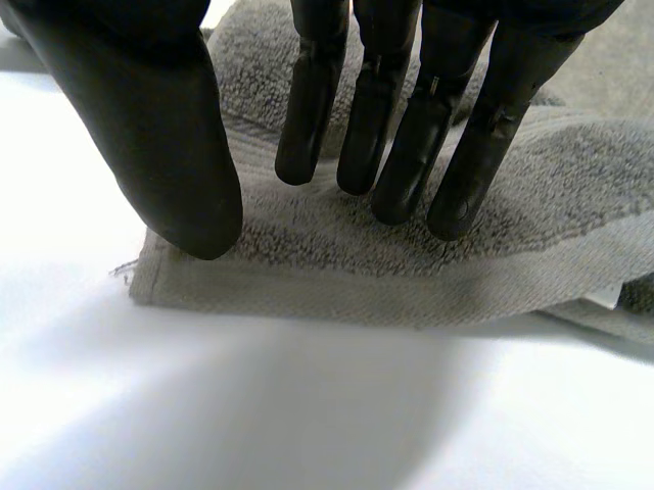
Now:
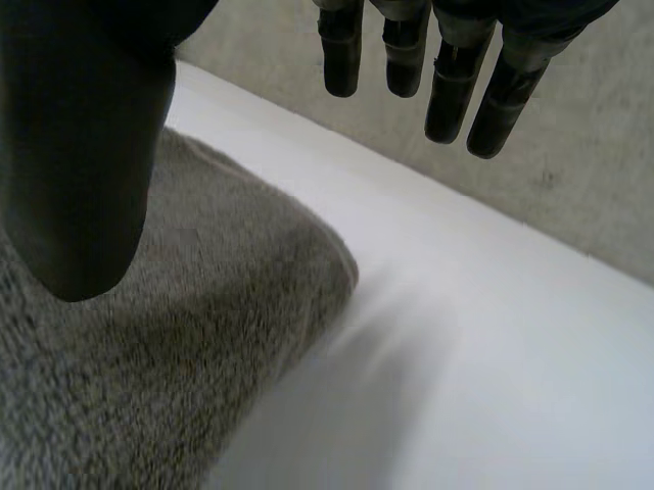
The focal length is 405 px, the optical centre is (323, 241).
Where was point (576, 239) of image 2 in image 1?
out of view
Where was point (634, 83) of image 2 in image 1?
out of view
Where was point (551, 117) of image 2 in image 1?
out of view
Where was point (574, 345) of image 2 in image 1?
out of view
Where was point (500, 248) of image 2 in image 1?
out of view
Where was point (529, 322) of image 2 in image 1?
out of view
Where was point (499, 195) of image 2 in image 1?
out of view
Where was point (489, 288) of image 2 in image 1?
out of view
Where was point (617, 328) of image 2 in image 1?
out of view
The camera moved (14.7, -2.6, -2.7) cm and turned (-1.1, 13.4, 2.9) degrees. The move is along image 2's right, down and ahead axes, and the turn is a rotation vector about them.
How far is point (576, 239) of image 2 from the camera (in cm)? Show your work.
In image 1: out of view, so can't triangulate
Estimated depth ≈ 56.4 cm
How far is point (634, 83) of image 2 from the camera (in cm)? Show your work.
In image 1: out of view, so can't triangulate
Estimated depth ≈ 48.7 cm
